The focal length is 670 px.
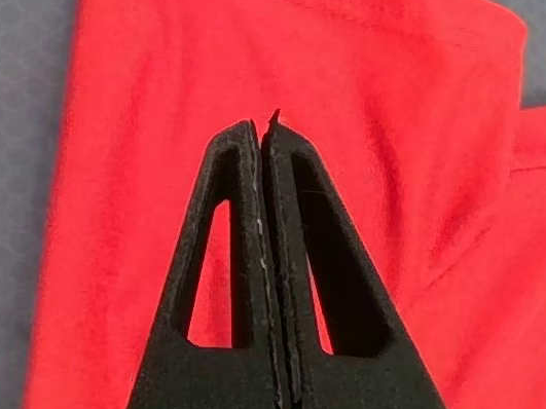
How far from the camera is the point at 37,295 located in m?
0.194

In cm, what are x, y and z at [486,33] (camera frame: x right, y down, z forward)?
(7.3, -5.9, 23.6)

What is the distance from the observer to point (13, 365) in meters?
0.192

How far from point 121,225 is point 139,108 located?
3.6 cm

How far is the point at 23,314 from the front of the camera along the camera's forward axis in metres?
0.193

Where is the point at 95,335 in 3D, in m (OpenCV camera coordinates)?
(-0.053, 0.039, 0.197)

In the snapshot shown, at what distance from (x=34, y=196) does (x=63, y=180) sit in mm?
14

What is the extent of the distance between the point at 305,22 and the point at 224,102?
40 millimetres

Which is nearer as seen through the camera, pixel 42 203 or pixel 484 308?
pixel 42 203

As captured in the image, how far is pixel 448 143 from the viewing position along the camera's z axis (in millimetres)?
232

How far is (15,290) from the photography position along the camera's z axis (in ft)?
0.633

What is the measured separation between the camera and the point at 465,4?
23.4 cm

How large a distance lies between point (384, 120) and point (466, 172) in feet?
0.110

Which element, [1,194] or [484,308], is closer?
[1,194]

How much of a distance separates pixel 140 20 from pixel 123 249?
0.231 ft

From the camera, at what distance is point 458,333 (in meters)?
0.242

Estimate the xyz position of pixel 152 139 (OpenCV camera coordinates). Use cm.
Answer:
(-3.7, -2.0, 20.5)

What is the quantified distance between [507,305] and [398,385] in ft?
0.584

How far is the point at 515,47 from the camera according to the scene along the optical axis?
242 mm

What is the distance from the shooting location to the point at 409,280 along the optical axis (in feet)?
0.757
